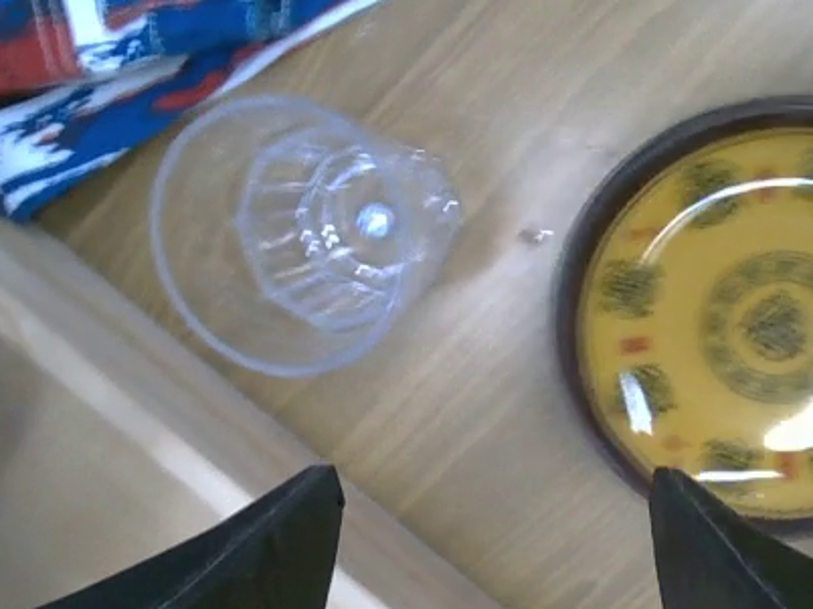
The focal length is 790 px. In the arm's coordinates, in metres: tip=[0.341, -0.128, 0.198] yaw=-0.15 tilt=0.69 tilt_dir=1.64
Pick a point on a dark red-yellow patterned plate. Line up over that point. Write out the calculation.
Dark red-yellow patterned plate: at (785, 302)
Going straight down, the gripper lands at: (580, 354)
Offset right in the picture ≈ 0.072 m
Offset up in the picture ≈ 0.019 m
Picture right, in the arm's axes = (cos(yaw), sin(yaw)) = (cos(-0.15), sin(-0.15)) = (0.989, -0.149)
Picture up, in the arm's axes = (-sin(yaw), cos(yaw)) = (0.149, 0.989)
Move = offset right × picture right + offset up × picture up = 0.072 × (0.989, -0.149) + 0.019 × (0.149, 0.989) = (0.074, 0.008) m
New position = tip + move = (0.341, -0.128) + (0.074, 0.008) = (0.415, -0.120) m
Length of the move = √(0.074² + 0.008²) = 0.074 m
Lined up before moving (within 0.02 m)? 0.074 ≥ 0.02, so no
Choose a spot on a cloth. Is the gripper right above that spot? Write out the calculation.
Cloth: at (57, 19)
Going straight down, the gripper lands at: (580, 354)
Offset right in the picture ≈ -0.187 m
Offset up in the picture ≈ 0.119 m
Picture right, in the arm's axes = (cos(yaw), sin(yaw)) = (cos(-0.15), sin(-0.15)) = (0.989, -0.149)
Picture up, in the arm's axes = (-sin(yaw), cos(yaw)) = (0.149, 0.989)
Move = offset right × picture right + offset up × picture up = -0.187 × (0.989, -0.149) + 0.119 × (0.149, 0.989) = (-0.167, 0.146) m
New position = tip + move = (0.341, -0.128) + (-0.167, 0.146) = (0.174, 0.018) m
Length of the move = √((-0.167)² + 0.146²) = 0.222 m
Lined up (within 0.02 m)? 0.222 ≥ 0.02, so no
